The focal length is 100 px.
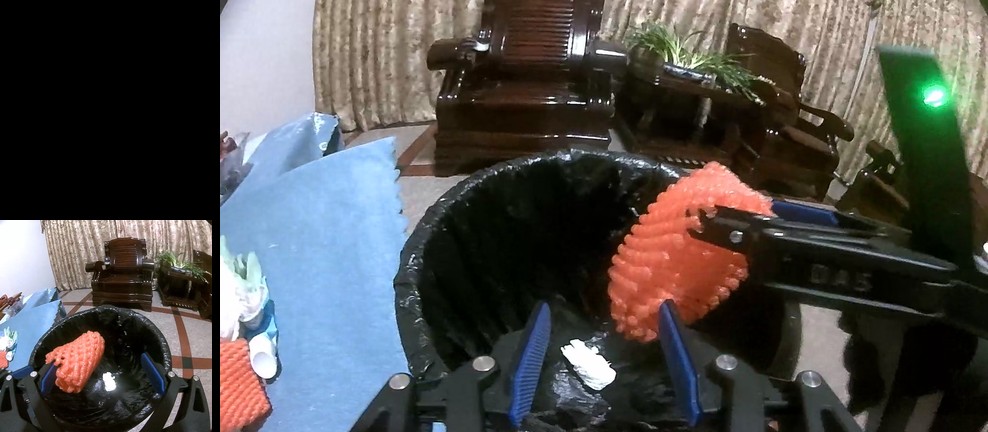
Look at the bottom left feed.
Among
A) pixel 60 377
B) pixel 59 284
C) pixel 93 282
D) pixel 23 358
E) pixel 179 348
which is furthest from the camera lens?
pixel 59 284

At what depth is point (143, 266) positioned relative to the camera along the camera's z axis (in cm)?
85.0

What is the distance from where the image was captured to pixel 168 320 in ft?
3.19

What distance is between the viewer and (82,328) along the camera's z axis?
330mm

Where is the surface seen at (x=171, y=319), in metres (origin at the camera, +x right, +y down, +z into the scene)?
(0.754, -0.073, 0.974)

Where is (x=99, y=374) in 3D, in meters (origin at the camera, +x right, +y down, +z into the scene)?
(-0.026, 0.217, 0.413)

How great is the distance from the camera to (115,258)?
4.567ft

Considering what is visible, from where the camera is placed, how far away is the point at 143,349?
260mm

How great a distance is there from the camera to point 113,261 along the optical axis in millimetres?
1419

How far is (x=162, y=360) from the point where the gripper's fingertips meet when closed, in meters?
0.12

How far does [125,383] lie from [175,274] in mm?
1301

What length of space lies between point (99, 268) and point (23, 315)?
41.79 inches

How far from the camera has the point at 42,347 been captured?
0.786ft

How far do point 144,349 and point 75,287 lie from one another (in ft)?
7.80

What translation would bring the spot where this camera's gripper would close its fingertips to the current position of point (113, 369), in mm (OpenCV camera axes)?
(35, 157, 292)

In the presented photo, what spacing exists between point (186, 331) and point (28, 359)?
1.24m

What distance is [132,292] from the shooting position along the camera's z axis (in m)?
1.11

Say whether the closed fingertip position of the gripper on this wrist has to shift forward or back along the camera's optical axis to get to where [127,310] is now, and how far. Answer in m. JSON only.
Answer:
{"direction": "forward", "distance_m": 0.160}

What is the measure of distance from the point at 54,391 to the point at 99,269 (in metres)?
1.34

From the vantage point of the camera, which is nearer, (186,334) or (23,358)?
(23,358)

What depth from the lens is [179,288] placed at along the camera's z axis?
1093mm

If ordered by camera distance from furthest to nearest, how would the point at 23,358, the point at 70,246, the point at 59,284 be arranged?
the point at 59,284
the point at 70,246
the point at 23,358

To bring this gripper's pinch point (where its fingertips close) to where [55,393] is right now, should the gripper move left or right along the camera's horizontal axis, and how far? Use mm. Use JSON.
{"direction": "left", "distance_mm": 128}

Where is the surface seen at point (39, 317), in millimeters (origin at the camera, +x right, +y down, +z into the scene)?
(-338, -47, 424)

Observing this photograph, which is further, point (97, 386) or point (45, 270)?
point (45, 270)

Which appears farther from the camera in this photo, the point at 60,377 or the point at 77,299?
the point at 77,299

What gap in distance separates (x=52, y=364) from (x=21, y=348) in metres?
0.34
